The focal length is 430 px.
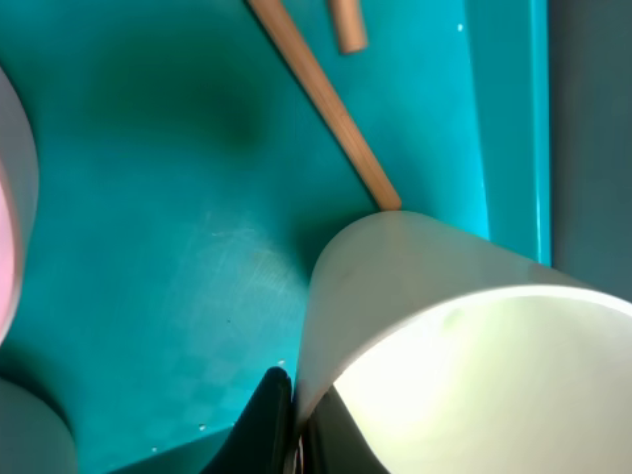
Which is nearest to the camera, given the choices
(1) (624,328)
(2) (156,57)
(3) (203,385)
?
(1) (624,328)

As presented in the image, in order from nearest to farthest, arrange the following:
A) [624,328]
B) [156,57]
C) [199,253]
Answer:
1. [624,328]
2. [156,57]
3. [199,253]

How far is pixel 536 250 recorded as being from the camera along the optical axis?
0.521 feet

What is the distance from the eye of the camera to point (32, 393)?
0.507 ft

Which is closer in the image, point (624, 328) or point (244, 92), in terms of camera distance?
point (624, 328)

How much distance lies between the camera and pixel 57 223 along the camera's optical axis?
0.13 m

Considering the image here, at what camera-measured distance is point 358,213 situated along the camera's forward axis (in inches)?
5.93

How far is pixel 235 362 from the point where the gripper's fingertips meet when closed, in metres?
0.08

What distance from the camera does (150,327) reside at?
15.3 centimetres

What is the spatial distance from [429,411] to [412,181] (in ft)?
0.25

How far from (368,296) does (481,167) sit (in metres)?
0.09

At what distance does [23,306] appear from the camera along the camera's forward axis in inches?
5.46

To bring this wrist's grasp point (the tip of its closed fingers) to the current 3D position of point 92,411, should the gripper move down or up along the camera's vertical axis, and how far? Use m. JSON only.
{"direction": "down", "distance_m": 0.035}

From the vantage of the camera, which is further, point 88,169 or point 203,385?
point 203,385

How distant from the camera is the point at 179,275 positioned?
14.6cm

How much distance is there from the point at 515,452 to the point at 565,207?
0.269 feet

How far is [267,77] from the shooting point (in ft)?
0.41

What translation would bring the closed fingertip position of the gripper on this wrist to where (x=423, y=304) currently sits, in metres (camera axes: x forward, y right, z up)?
(-0.022, 0.023, 0.023)

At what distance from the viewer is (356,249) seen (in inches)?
4.81

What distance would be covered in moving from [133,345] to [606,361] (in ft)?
0.48

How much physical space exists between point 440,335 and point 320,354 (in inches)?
2.90

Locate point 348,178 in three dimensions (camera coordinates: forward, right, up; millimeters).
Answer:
(144, 11, 20)

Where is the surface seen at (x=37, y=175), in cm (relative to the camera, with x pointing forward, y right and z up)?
(11.5, -7.8, 1.7)

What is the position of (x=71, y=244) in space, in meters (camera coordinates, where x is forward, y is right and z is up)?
(0.133, -0.078, -0.002)

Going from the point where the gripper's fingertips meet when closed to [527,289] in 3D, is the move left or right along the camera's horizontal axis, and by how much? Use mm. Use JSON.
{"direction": "right", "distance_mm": 40}

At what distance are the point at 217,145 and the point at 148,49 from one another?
0.03m
